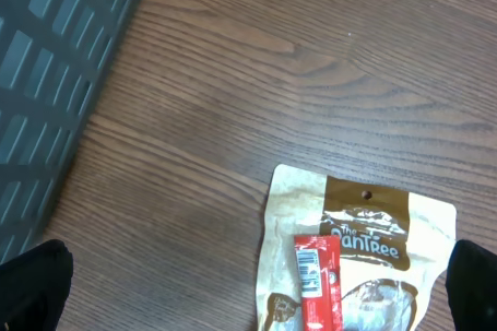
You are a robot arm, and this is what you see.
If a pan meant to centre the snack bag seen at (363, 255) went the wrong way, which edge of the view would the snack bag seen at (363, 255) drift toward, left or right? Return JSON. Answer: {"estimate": "right"}
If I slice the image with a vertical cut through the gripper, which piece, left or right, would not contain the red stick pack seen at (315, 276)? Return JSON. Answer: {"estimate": "left"}
